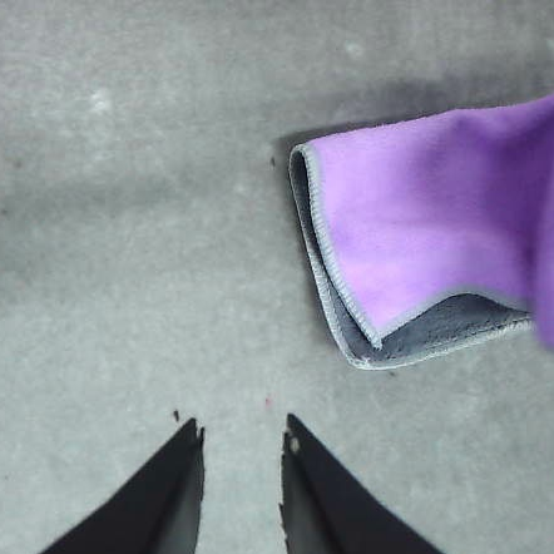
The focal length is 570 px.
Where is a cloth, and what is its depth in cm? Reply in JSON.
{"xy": [453, 212], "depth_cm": 28.2}
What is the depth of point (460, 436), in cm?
30.9
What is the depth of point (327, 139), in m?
0.259
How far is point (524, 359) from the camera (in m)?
0.323
